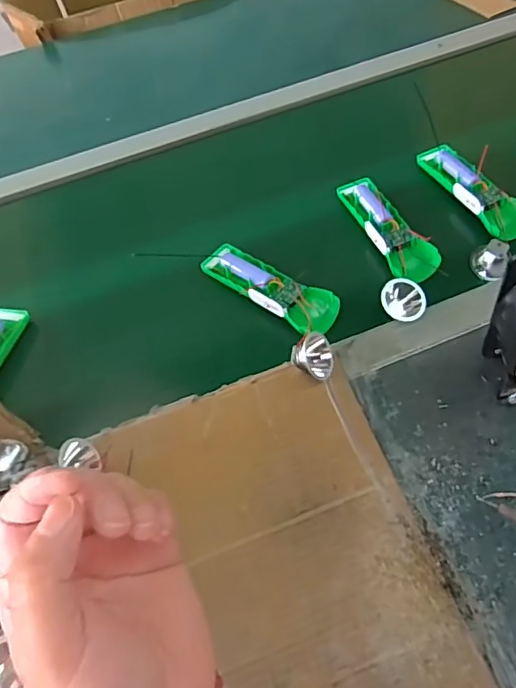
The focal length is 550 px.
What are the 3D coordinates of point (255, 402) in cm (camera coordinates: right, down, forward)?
(0.0, 5.1, 50.5)

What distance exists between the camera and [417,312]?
51.9 cm

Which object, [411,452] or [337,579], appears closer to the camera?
[337,579]

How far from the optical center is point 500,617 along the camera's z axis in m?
0.382

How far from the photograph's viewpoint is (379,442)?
1.529 ft

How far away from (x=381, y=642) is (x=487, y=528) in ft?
0.372

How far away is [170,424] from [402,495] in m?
0.209

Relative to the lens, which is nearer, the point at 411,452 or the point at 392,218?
the point at 411,452

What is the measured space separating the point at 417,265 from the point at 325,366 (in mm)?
141

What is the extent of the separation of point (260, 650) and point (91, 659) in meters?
0.226

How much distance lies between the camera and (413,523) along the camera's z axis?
1.385 ft

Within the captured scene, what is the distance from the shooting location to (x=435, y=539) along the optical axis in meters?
0.417

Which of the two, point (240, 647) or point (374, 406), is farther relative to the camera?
point (374, 406)

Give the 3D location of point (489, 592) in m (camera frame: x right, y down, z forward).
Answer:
(0.165, 0.175, 0.391)

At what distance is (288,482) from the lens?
46.4cm

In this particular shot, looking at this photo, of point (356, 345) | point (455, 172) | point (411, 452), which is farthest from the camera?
point (455, 172)

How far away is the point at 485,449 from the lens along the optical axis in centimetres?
44.8

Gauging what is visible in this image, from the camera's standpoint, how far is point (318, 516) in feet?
1.444

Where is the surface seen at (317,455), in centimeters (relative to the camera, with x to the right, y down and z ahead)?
(5.2, 9.2, 47.1)

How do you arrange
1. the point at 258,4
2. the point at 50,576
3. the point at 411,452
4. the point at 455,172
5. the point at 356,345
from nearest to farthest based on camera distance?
the point at 50,576 → the point at 411,452 → the point at 356,345 → the point at 455,172 → the point at 258,4

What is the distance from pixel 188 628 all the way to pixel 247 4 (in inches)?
37.14

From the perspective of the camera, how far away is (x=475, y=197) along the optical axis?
0.559m

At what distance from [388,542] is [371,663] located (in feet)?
0.258
